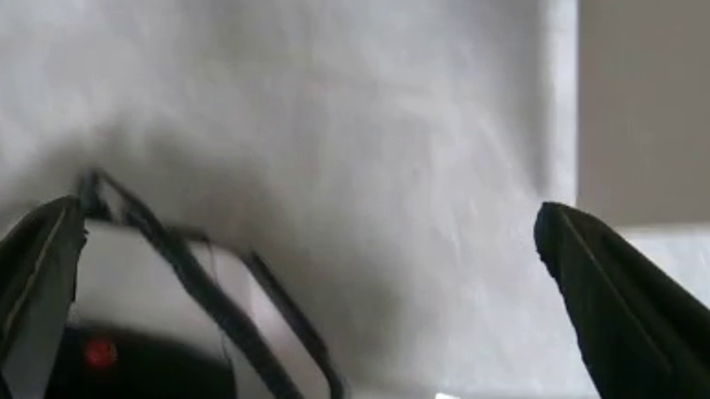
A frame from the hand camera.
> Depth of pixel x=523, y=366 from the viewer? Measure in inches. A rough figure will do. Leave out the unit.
31
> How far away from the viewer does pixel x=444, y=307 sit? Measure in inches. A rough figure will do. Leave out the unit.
31
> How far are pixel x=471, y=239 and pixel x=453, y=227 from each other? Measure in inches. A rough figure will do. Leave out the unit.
1
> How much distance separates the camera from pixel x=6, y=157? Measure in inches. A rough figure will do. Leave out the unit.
28
